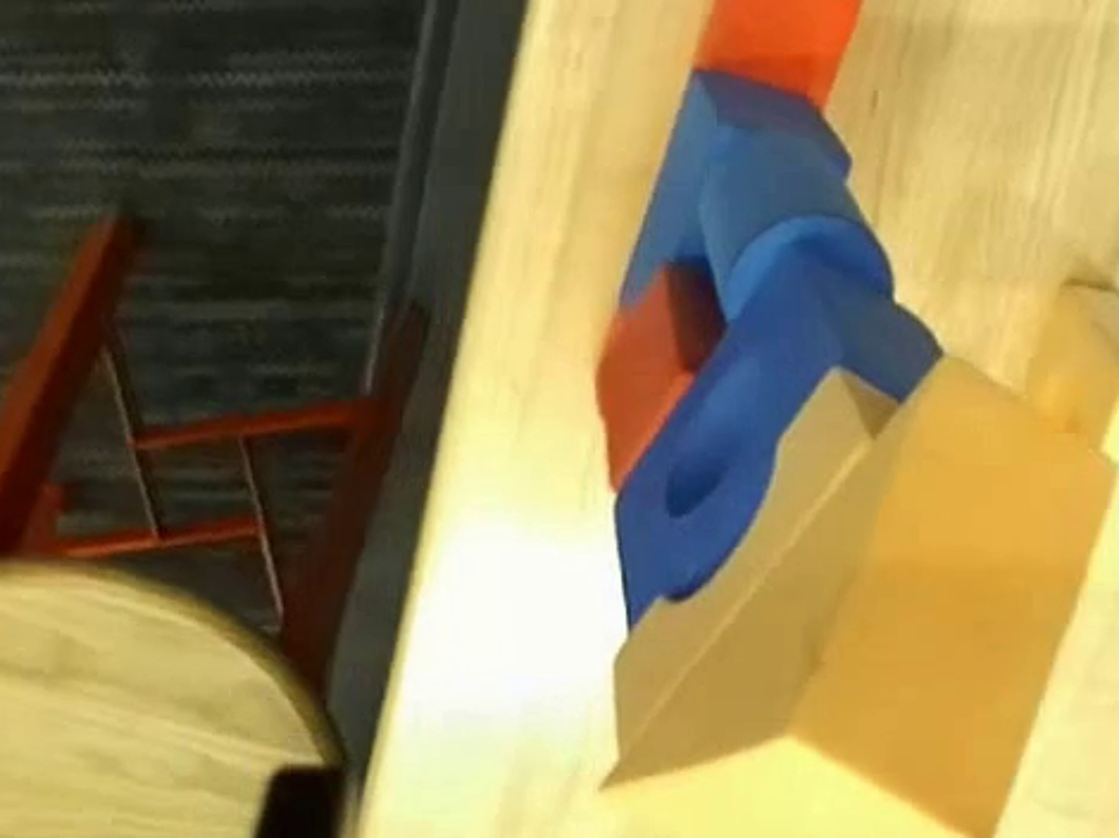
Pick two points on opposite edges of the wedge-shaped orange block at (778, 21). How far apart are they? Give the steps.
True size ≈ 4.1 cm
Edges: (713, 0), (846, 44)
Size in the image = sqrt((846 - 713)^2 + (44 - 0)^2) = 140 px
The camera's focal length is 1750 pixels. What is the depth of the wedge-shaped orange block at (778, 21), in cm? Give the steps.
Distance from the camera = focal length * true size / size in the image = 1750 * 4.1 / 140 = 51.2 cm
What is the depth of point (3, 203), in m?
1.532
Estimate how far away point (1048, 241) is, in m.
0.580
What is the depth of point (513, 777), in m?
0.693
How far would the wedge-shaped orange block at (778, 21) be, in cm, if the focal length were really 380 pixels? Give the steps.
Distance from the camera = focal length * true size / size in the image = 380 * 4.1 / 140 = 11.1 cm
